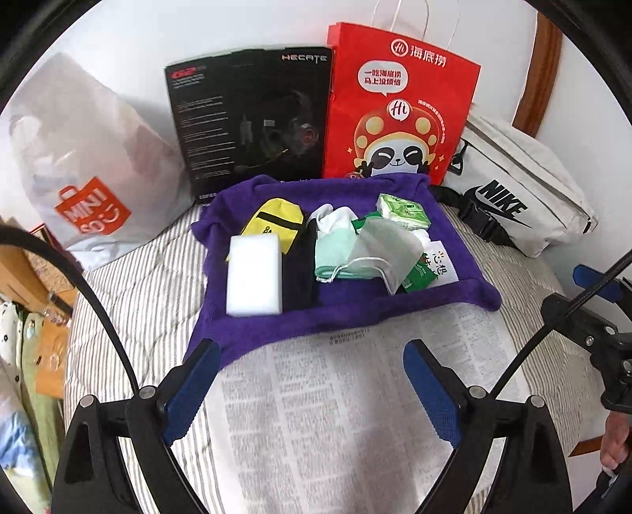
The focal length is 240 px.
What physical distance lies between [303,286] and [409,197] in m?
0.245

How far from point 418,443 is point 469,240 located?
32.1 centimetres

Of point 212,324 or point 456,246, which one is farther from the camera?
point 456,246

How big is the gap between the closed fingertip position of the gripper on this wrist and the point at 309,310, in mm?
92

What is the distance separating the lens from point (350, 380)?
0.714ft

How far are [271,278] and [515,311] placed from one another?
351mm

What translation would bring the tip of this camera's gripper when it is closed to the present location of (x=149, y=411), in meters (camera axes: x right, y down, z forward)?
(-0.052, 0.010, -0.075)

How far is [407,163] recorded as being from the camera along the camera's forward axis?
342mm

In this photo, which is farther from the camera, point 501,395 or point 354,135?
point 354,135

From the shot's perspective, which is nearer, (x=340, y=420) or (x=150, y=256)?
(x=340, y=420)

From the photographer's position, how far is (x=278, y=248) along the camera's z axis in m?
0.228

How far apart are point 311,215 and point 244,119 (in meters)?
0.161

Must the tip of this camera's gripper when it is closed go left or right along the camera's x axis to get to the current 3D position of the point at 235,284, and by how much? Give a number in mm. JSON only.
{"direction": "left", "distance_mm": 69}

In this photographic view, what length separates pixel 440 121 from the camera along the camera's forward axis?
0.280 m

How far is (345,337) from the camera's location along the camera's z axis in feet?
0.799

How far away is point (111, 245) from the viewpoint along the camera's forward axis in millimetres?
271

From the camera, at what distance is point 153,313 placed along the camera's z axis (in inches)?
9.81

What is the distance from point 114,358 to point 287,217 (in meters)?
0.287

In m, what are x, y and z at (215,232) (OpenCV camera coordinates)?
(-0.116, -0.050, 0.275)

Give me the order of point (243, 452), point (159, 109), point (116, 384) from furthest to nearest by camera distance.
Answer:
point (159, 109)
point (116, 384)
point (243, 452)

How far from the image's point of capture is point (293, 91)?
0.242m

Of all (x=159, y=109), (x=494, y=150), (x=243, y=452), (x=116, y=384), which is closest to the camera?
(x=243, y=452)

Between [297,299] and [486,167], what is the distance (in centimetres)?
38.1

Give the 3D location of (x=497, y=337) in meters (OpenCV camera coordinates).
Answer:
(0.243, 0.082, 0.237)

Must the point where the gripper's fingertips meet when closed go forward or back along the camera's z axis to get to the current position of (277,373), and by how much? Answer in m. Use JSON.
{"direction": "forward", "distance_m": 0.090}

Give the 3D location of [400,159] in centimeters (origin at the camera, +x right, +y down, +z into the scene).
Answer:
(14.3, -18.0, 33.5)

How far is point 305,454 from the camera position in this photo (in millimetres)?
174
